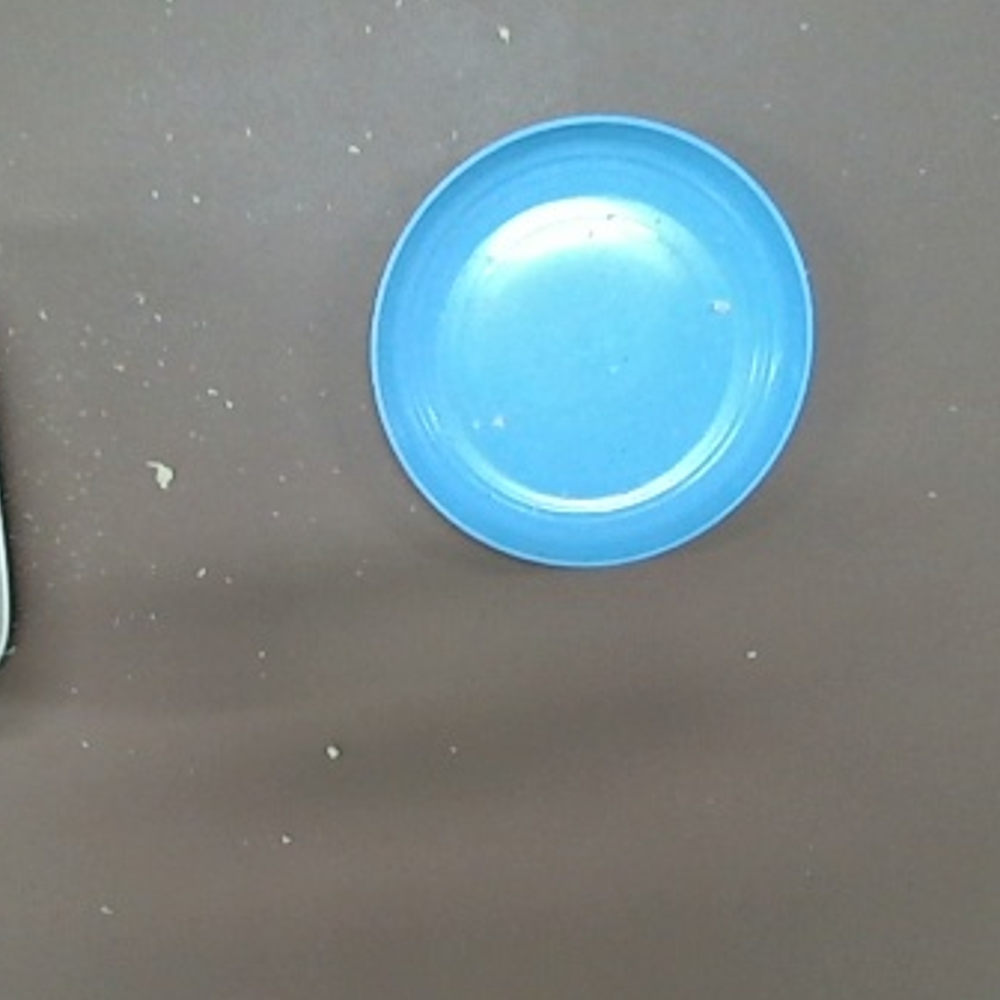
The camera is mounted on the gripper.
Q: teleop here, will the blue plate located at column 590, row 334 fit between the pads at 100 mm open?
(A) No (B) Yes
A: A
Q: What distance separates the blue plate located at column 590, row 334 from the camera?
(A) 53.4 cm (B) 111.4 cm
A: A
